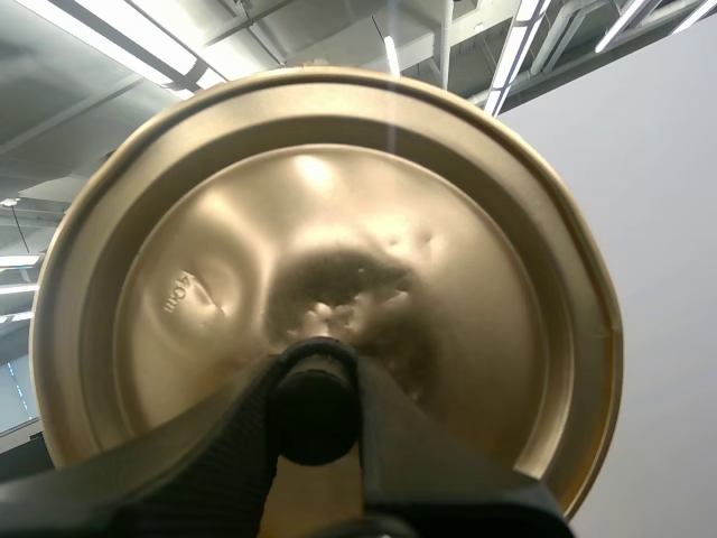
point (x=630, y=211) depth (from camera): 43.7cm
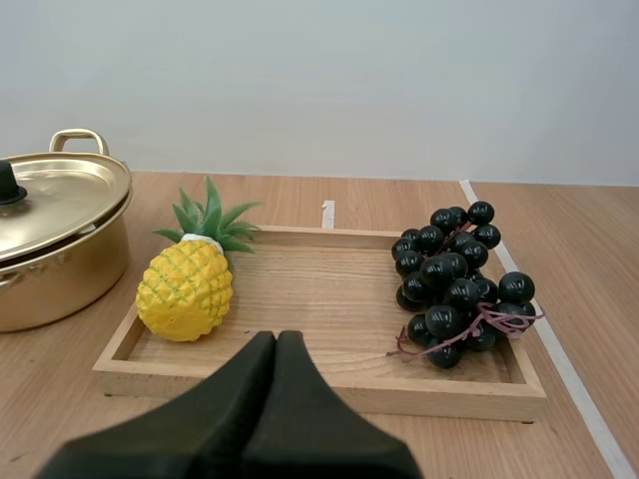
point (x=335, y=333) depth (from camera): 27.0cm
